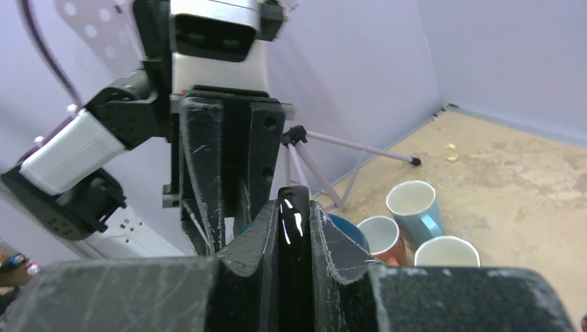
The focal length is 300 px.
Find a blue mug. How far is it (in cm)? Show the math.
Location: (410, 200)
Edge pixels: (397, 221), (436, 201)
Size in pixels = √((436 - 397)² + (221 - 201)²) = 44 px
Physical size ≈ 7.0 cm
Depth = focal length · physical size / size in pixels = 300 · 7.0 / 44 = 47.7 cm
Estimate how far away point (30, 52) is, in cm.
57.2
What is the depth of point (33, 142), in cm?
62.6
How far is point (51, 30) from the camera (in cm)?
56.8
